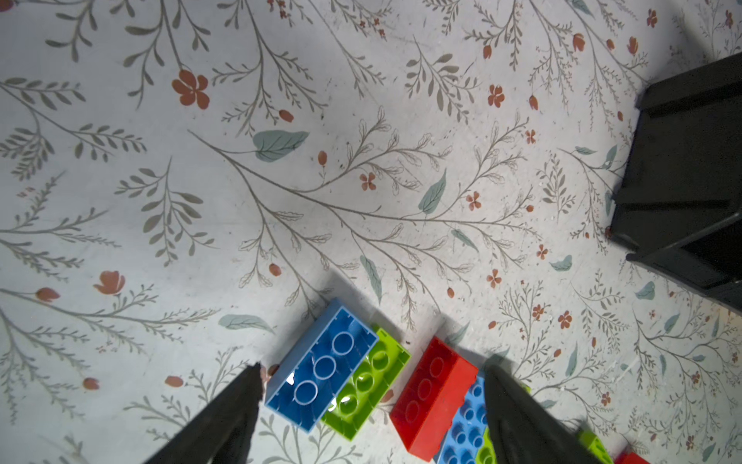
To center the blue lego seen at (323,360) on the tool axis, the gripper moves 3 cm left and 5 cm down.
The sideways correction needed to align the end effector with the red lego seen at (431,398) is 4 cm right.
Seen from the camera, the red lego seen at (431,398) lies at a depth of 17 cm.
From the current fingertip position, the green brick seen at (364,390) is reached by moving 0 cm left, 7 cm down and 4 cm forward.
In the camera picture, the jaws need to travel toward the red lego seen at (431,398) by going down.
